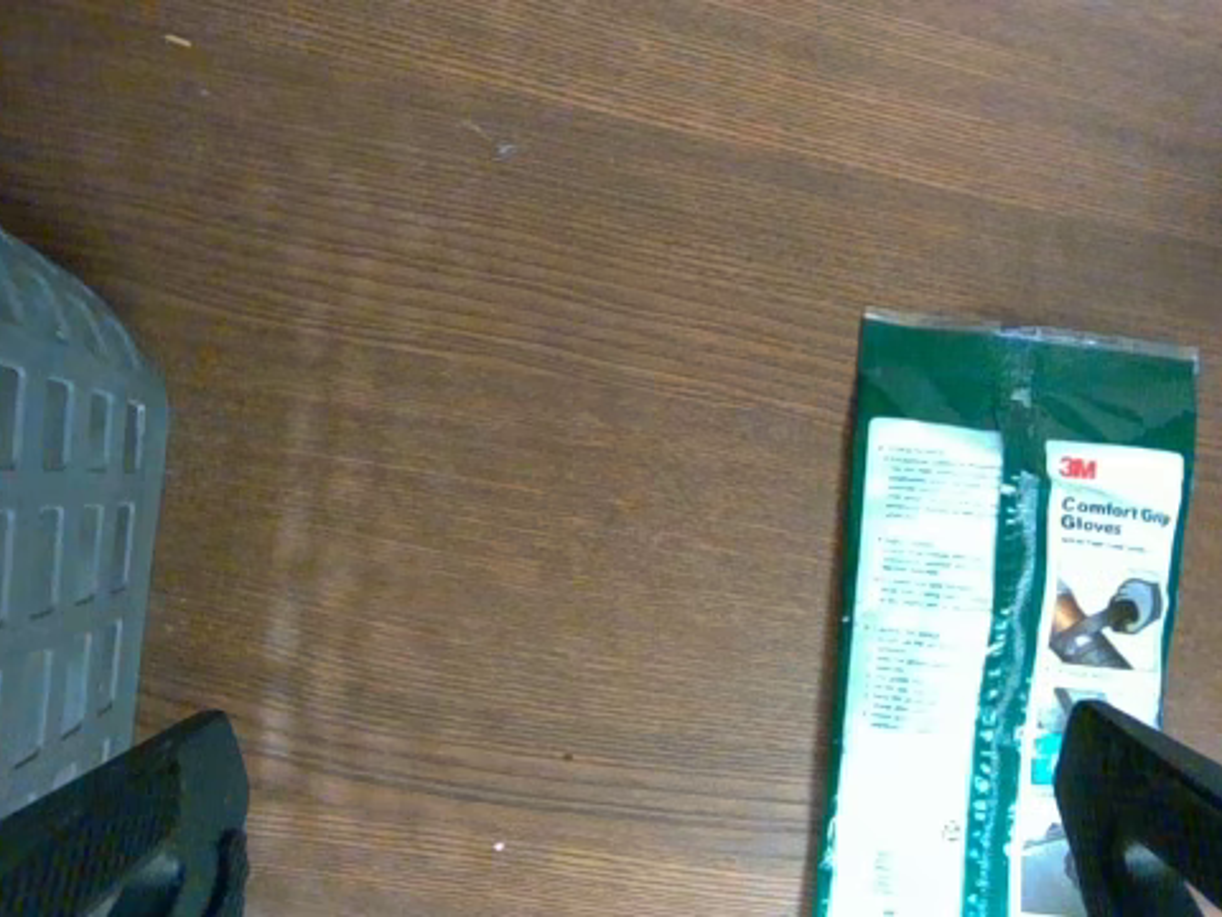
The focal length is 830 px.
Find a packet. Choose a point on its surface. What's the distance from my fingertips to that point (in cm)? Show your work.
Where the fingertips would meet: at (648, 753), depth: about 9.5 cm
Packet: at (1024, 429), depth: about 32.7 cm
Forward = object depth - fingertip depth = 32.7 - 9.5 = 23.2 cm
Right of the fingertips: about 14.7 cm
Down from the fingertips: about -4.6 cm
Total distance = sqrt(forward^2 + right^2 + down^2) = sqrt(23.2^2 + 14.7^2 + (-4.6)^2) = 27.8 cm
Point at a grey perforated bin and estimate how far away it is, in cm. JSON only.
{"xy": [1, 385], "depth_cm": 19.8}
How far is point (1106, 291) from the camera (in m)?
0.34
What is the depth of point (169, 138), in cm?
31.1
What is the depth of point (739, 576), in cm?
32.3
